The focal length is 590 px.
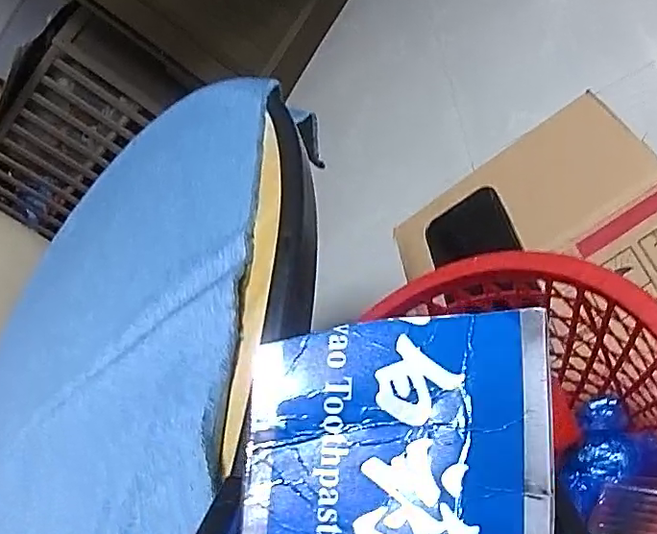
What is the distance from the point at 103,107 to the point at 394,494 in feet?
7.419

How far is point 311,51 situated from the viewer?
2.163 meters

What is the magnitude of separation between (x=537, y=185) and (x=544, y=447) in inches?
16.91

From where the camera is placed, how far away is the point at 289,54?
6.868ft

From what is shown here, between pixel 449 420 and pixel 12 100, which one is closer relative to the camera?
pixel 449 420

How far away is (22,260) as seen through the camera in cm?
109.4

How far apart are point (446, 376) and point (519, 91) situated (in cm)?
128.3

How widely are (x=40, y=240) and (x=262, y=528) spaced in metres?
1.216

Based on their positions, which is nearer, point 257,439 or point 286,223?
point 257,439

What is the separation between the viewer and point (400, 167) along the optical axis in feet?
4.580

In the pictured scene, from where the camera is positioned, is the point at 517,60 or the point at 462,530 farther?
the point at 517,60

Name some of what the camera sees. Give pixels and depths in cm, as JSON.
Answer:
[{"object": "blue toothpaste box", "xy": [405, 521], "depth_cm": 8.9}]

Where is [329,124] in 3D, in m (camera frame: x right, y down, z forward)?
(0.000, -0.432, 1.758)

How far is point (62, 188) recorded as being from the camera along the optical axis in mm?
2326

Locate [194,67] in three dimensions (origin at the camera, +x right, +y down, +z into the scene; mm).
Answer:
(-456, -675, 1886)

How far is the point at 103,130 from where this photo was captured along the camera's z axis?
7.062ft

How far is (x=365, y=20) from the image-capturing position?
203.1 cm

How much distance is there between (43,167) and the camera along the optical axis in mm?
2238
